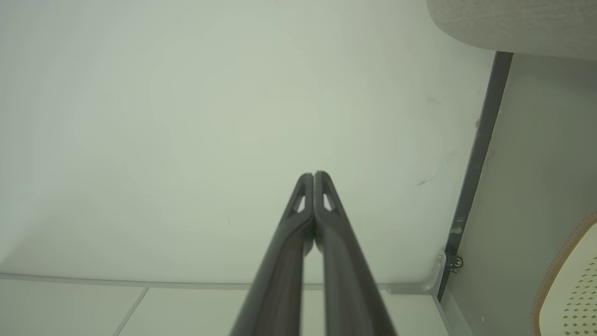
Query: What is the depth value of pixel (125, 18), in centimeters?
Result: 64.1 cm
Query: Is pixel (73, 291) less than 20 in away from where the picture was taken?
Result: no
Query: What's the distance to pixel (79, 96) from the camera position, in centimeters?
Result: 73.8 cm
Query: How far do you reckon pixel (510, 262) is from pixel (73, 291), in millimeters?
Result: 1627 mm
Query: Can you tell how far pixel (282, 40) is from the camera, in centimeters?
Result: 65.6 cm
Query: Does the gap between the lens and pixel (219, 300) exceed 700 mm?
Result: yes
